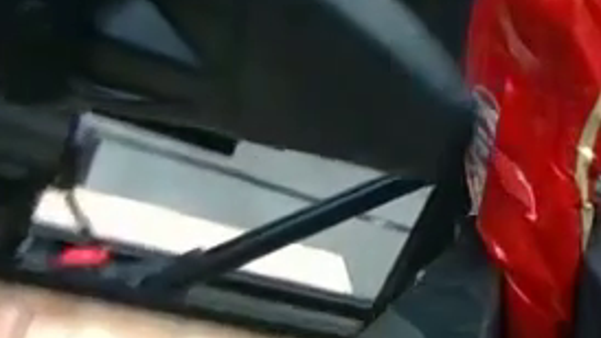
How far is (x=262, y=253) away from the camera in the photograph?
0.68 meters

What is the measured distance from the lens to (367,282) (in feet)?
2.79

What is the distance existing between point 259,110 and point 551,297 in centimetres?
4.3

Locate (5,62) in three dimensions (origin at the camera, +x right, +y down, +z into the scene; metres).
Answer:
(-0.042, -0.016, 0.114)

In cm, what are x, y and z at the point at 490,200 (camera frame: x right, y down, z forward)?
(2.3, 0.4, 8.4)

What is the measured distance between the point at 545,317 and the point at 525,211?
13 mm

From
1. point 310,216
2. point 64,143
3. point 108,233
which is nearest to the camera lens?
point 64,143

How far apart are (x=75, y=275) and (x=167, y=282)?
7.3 centimetres

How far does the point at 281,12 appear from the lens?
83 millimetres

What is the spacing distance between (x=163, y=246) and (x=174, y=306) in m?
0.09

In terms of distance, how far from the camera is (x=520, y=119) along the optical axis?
3.26 inches

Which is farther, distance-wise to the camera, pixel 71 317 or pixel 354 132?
pixel 71 317

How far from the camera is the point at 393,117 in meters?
0.08

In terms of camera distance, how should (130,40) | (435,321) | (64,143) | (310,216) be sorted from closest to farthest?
(435,321) < (130,40) < (64,143) < (310,216)

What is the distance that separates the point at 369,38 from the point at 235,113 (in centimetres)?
2.4

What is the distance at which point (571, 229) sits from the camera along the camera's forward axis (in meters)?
0.08

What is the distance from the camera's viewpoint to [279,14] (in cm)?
8.3

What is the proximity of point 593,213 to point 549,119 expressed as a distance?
0.042 ft

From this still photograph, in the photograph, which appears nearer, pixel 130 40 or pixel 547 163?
pixel 547 163

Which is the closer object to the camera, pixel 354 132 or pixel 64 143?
pixel 354 132

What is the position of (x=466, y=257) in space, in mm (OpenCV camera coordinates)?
(21, 11, 89)

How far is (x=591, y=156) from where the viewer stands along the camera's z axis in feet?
0.26

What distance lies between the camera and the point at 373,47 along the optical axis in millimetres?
77
